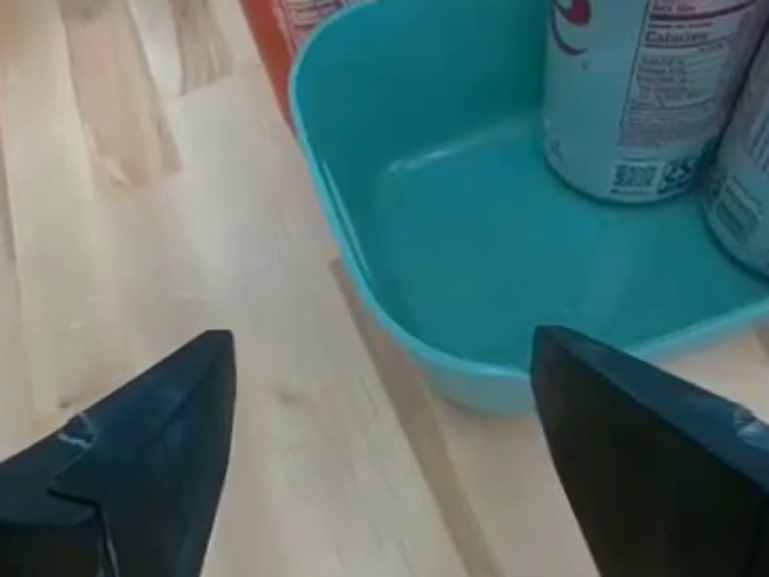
Question: From the wrist camera view, is the teal tray at pixel (446,273) on the gripper's left side?
Answer: No

Question: How far is the teal tray at pixel (446,273) in front of your fingers, counting only the gripper's forward direction (cm)? Answer in a sentence.
Answer: The remaining forward travel before the fingers are even with the teal tray at pixel (446,273) is 14.8 cm.

